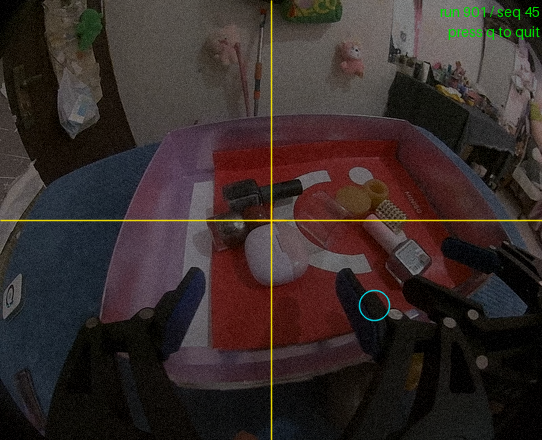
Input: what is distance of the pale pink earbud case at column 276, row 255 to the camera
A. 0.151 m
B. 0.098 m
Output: A
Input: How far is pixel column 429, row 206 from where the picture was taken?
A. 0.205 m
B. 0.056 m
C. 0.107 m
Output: A
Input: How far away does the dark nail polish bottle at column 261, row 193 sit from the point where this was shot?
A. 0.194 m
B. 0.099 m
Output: A
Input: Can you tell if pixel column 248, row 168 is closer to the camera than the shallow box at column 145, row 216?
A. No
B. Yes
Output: A
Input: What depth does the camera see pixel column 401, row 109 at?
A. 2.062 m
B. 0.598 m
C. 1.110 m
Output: C
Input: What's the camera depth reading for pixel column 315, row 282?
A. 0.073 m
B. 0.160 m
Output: B
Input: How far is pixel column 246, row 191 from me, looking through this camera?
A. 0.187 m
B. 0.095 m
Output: A
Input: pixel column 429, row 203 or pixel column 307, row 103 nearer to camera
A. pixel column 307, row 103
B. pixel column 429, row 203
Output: B
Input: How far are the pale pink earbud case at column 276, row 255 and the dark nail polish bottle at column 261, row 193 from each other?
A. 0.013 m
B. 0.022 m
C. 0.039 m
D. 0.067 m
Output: D
